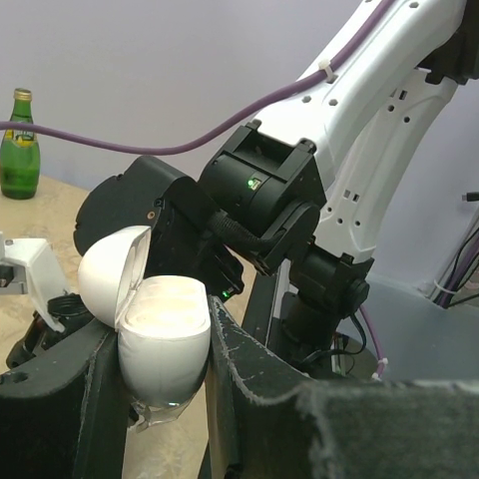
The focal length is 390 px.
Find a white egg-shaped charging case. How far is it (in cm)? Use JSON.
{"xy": [159, 313], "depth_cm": 10.4}
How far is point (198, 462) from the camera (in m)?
0.34
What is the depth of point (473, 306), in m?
0.72
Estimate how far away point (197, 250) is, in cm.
22.7
